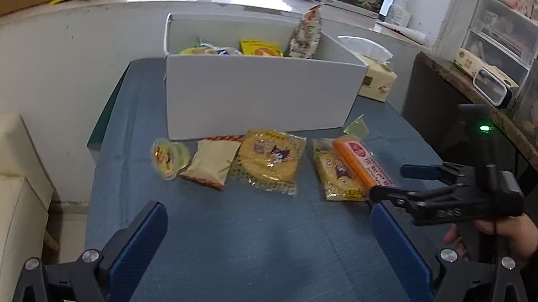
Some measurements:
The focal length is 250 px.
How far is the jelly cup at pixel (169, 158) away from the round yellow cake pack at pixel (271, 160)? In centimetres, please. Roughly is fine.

roughly 12cm

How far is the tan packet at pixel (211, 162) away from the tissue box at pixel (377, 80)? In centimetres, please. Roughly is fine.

roughly 41cm

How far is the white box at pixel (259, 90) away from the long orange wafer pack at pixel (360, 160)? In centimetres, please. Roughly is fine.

roughly 16cm

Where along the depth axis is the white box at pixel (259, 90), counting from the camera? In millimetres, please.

roughly 306mm

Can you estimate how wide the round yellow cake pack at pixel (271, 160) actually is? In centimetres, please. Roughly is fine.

roughly 8cm

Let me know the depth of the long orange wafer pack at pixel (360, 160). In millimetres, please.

roughly 310mm

